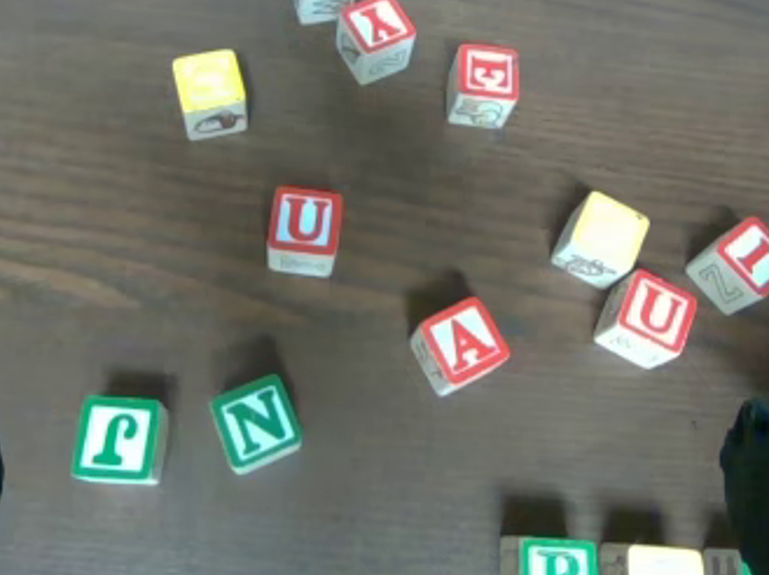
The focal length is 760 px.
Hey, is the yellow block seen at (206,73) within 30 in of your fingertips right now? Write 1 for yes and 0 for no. 1
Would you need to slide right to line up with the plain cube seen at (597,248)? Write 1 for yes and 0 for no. 1
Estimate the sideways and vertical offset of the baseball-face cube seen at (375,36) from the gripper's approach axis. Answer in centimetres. 0.9 right; 3.2 down
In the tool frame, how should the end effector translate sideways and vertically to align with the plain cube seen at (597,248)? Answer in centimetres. 10.9 right; 10.9 down
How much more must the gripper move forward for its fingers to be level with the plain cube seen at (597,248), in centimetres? 22.5
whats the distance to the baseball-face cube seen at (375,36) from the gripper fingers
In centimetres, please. 30.3
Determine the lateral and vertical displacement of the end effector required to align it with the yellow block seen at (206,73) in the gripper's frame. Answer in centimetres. 7.1 left; 4.3 down
